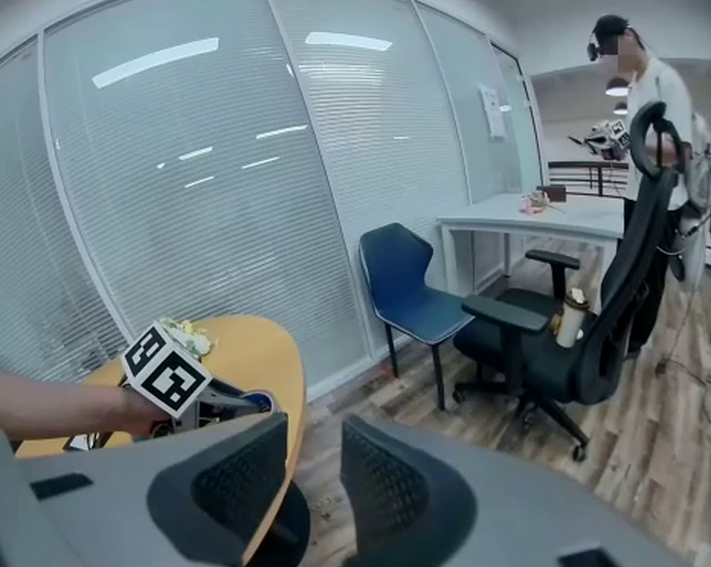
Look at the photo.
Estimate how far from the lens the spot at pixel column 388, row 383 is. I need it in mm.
1276 mm
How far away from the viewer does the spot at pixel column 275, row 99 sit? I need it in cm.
83.1 cm
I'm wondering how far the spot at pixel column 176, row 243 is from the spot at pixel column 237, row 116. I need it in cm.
58.8 cm
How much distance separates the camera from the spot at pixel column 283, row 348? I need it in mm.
491 mm
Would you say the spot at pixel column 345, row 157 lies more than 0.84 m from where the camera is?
yep
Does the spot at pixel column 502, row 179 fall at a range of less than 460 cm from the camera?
yep
